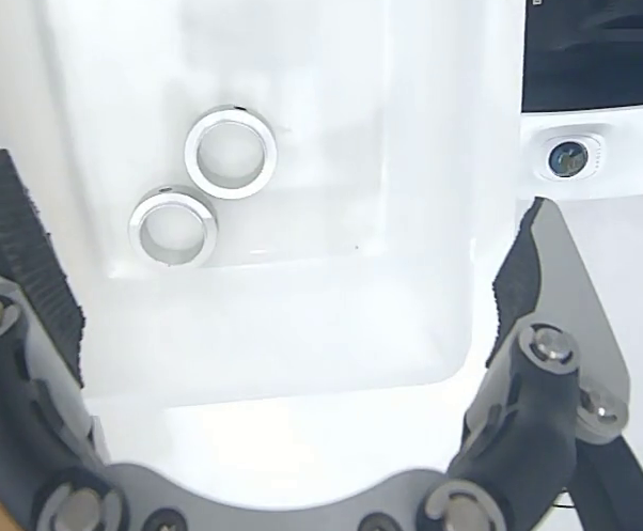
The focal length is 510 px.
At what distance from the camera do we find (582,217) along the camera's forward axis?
3.706 ft

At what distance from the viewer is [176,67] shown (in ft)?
0.809

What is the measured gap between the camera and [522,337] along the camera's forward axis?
87 millimetres

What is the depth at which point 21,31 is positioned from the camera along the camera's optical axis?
22.9 centimetres

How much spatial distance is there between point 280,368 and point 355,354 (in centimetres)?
4.9

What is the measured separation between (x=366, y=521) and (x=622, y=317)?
142.6 cm

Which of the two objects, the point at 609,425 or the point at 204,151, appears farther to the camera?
the point at 204,151

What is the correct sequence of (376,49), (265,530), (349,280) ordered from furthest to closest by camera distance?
1. (349,280)
2. (376,49)
3. (265,530)

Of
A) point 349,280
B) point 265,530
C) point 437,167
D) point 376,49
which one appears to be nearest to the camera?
point 265,530

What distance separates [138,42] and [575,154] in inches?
23.59

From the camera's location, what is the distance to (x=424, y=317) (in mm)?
342

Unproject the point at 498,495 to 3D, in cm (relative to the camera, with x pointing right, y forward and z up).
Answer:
(2.2, 7.1, -2.9)

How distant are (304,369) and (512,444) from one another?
0.913 ft

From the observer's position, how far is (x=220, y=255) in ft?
0.983

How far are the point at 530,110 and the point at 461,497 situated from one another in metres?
0.664

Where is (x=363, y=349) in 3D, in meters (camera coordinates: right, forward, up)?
(0.027, 0.348, -0.054)

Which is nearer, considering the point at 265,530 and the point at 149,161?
the point at 265,530

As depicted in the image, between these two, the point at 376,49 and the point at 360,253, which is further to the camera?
the point at 360,253

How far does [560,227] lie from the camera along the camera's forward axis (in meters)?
0.109

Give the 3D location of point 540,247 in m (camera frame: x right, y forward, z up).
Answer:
(0.043, 0.105, 0.004)

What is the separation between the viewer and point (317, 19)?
0.245m

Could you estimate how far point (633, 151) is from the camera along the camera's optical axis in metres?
0.684

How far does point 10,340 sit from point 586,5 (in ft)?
2.513
